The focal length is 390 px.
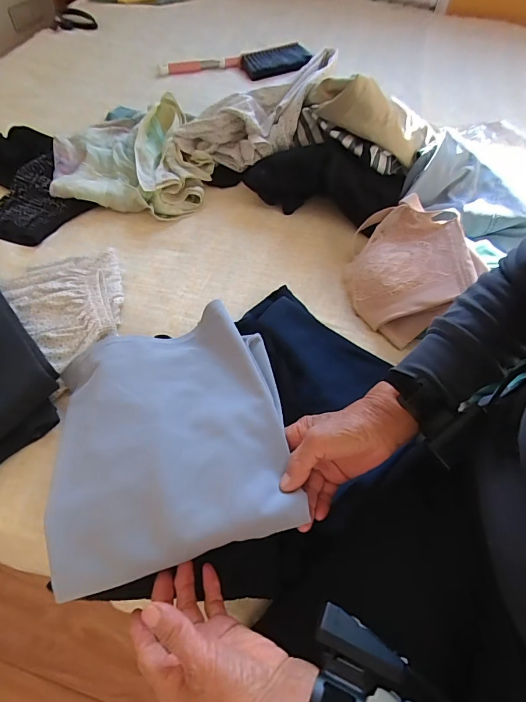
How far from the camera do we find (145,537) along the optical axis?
1.200 feet

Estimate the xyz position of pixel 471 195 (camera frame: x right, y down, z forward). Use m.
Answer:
(0.369, -0.275, 0.685)

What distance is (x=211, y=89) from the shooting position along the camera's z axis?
3.165 ft

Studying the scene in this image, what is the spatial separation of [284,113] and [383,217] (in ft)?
0.854

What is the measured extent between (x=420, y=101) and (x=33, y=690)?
1.488m

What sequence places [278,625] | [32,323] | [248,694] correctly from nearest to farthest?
[248,694]
[278,625]
[32,323]

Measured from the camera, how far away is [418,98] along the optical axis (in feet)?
3.061

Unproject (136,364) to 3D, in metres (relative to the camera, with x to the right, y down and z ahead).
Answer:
(-0.156, 0.016, 0.477)

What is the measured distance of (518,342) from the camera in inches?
15.10

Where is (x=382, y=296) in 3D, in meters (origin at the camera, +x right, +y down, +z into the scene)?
(0.186, -0.085, 0.600)

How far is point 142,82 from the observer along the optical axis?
3.116 feet

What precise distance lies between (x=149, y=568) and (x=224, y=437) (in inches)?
5.55

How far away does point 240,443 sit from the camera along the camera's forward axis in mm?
413

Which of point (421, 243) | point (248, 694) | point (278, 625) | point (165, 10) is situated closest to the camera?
point (248, 694)

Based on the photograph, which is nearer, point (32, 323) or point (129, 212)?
point (32, 323)

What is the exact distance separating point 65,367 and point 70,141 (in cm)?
48.4

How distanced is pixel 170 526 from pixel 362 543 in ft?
0.711

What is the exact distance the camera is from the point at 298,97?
0.686 m

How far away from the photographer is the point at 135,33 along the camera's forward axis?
1.002 m

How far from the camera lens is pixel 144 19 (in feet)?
3.415

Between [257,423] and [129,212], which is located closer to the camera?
[257,423]

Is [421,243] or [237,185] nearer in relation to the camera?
[421,243]

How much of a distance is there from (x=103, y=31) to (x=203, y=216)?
68.4 cm
